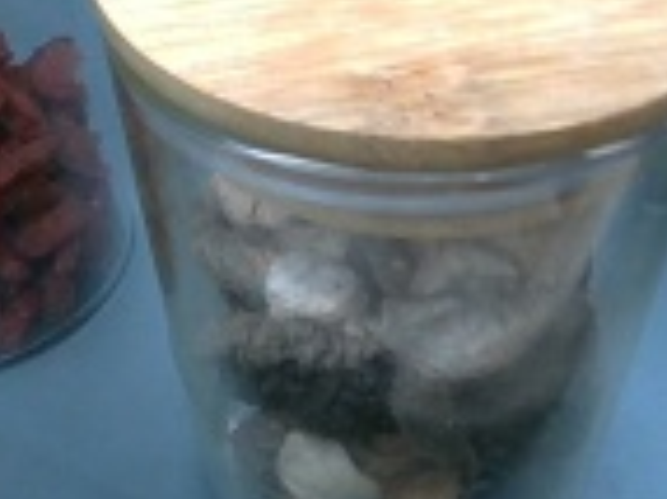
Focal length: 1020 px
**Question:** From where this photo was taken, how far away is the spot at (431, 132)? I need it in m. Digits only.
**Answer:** 0.080

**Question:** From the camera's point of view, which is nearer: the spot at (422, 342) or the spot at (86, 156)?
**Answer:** spot at (422, 342)

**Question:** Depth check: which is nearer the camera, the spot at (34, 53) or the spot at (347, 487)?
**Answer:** spot at (347, 487)

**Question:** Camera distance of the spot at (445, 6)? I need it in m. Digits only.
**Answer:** 0.091

